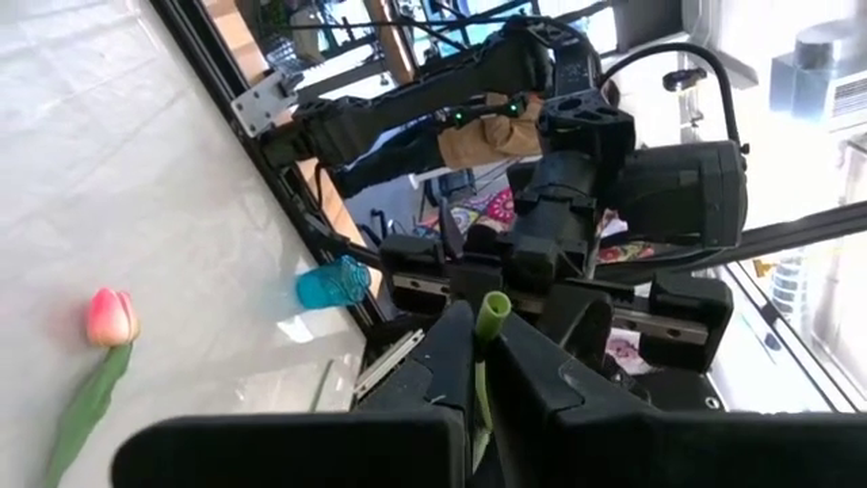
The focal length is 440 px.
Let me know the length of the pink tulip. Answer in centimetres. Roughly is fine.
Roughly 4 cm.
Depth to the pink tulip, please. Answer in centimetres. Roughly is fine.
I'd estimate 33 cm.
